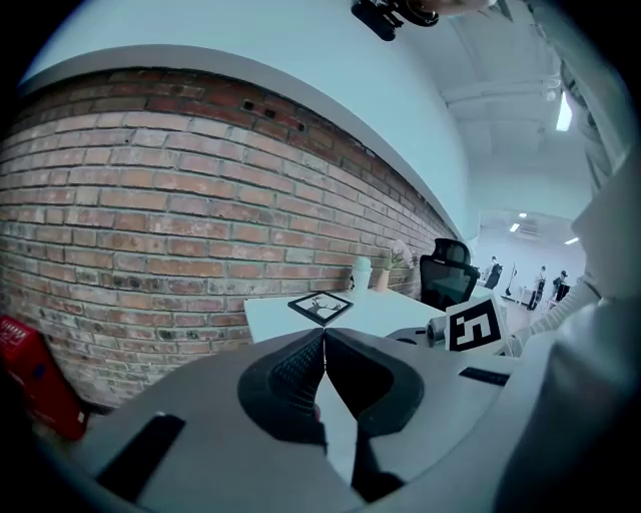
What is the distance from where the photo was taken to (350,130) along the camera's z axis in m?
0.483

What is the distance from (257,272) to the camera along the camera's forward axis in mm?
468

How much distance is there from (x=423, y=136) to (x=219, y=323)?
4.307 ft

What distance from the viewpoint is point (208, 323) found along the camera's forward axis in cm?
40.2

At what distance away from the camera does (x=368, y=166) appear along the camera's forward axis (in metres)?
0.644

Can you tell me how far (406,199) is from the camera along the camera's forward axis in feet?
2.890

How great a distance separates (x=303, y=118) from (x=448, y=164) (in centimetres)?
126.6

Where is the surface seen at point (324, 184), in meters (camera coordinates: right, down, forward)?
(0.012, -0.267, 0.539)

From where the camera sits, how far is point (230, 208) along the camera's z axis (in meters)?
0.387

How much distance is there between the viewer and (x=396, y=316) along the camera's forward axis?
523 millimetres

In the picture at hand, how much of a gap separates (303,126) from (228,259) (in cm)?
51.7

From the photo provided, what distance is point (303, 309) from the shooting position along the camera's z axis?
1.489 feet

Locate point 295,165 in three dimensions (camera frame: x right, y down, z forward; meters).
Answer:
(-0.084, -0.304, 0.465)

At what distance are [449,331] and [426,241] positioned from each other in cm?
137.6

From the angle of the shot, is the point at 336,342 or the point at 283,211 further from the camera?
the point at 283,211

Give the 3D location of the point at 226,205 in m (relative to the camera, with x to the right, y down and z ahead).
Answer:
(-0.267, -0.142, 0.379)

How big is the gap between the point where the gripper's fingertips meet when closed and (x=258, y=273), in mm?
418

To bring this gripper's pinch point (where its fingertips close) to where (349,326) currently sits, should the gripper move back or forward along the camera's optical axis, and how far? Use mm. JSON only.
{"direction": "forward", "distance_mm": 309}

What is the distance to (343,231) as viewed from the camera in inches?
25.02

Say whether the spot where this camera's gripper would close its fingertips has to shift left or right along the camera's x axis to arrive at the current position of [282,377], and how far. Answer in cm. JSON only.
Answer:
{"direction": "left", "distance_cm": 2.6}

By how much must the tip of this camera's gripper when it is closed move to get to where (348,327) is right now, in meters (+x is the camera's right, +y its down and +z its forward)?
(0.071, 0.155, 0.303)

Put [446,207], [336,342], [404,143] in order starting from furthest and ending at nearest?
[446,207] → [404,143] → [336,342]

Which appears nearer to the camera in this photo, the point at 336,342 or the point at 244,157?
the point at 336,342

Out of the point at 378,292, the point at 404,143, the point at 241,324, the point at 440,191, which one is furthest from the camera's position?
the point at 440,191

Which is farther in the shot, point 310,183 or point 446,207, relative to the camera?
point 446,207

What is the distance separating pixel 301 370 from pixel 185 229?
0.459 metres

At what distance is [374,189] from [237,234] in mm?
639
